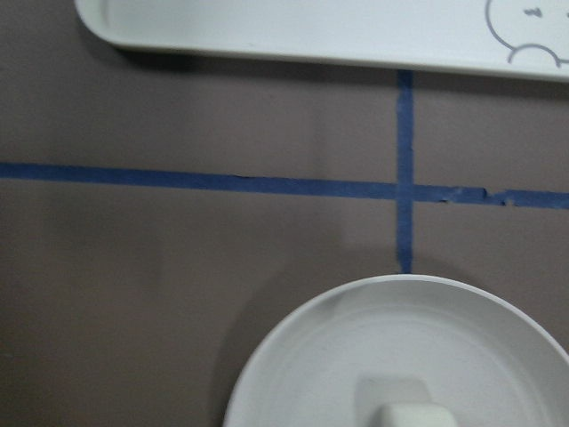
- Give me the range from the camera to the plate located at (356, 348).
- Around 237 mm.
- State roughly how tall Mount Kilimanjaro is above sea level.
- About 5,895 metres
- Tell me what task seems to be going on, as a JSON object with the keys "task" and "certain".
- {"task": "possibly picking up or placing a small white object on a round white dish", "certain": false}
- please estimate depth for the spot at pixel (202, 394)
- Around 242 mm.
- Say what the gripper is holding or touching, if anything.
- No gripper fingers are in view, and nothing can be seen being held.
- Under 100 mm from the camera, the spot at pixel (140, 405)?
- No.
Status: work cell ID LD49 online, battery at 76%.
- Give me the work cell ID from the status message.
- LD49
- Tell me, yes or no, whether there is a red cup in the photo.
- No, there is no red cup in view.
